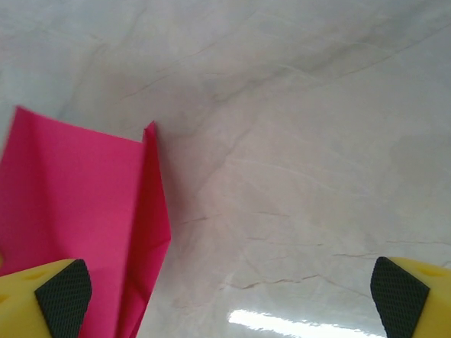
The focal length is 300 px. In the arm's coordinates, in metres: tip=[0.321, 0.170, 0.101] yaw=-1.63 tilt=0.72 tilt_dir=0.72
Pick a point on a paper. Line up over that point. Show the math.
Paper: at (77, 191)
Spot straight below the gripper: (313, 225)
Offset right in the picture ≈ -0.120 m
Offset up in the picture ≈ 0.020 m
Picture right, in the arm's axes = (cos(yaw), sin(yaw)) = (cos(-1.63), sin(-1.63)) = (-0.059, -0.998)
Picture up, in the arm's axes = (-sin(yaw), cos(yaw)) = (0.998, -0.059)
Move = offset right · picture right + offset up · picture up = -0.120 · (-0.059, -0.998) + 0.020 · (0.998, -0.059) = (0.027, 0.119) m
Target = tip + move = (0.321, 0.170) + (0.027, 0.119) = (0.348, 0.289) m
Length of the move = √(0.027² + 0.119²) = 0.122 m
Lined up already (within 0.02 m)? 0.122 ≥ 0.02, so no
